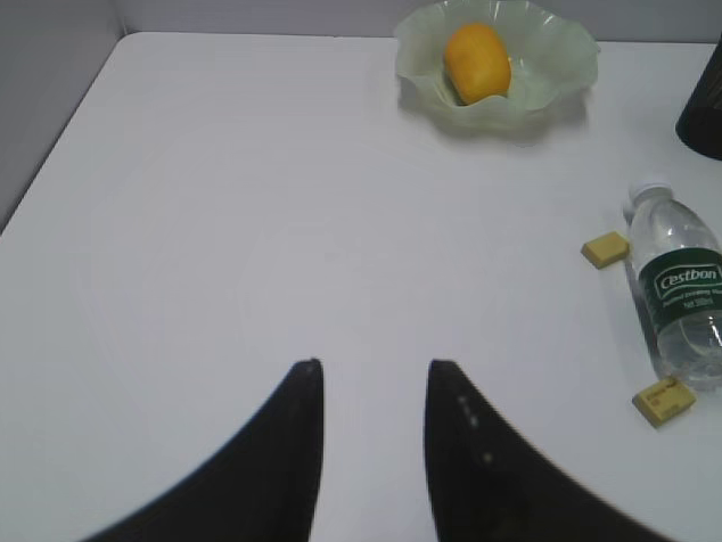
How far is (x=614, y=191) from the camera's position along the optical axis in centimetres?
50.4

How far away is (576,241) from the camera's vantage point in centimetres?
46.6

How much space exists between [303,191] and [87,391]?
0.770ft

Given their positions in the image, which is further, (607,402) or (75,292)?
(75,292)

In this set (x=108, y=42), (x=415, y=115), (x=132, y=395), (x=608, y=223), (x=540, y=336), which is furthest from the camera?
(x=108, y=42)

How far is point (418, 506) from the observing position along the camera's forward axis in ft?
1.099

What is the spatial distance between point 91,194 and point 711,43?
711 millimetres

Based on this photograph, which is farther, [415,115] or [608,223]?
[415,115]

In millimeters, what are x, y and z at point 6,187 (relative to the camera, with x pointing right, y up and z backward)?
(-301, 71, -478)

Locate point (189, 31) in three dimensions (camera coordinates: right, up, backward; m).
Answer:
(-0.208, 0.291, -0.676)

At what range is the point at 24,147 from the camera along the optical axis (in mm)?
500

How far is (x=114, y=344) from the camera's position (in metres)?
0.401

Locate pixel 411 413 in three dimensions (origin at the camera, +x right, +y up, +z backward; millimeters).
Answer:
(33, -93, -370)

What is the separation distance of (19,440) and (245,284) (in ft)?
0.573

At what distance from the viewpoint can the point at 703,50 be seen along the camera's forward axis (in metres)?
0.660

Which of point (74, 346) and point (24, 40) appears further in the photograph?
point (24, 40)

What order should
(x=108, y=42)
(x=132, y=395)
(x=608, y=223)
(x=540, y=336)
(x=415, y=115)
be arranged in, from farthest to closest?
(x=108, y=42) → (x=415, y=115) → (x=608, y=223) → (x=540, y=336) → (x=132, y=395)

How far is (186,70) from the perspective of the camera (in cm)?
62.5

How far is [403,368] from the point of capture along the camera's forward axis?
0.390 meters

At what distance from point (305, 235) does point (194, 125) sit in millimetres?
192

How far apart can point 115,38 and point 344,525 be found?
1.986 feet

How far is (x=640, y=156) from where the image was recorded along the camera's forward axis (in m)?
0.536

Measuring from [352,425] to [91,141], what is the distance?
1.263 ft
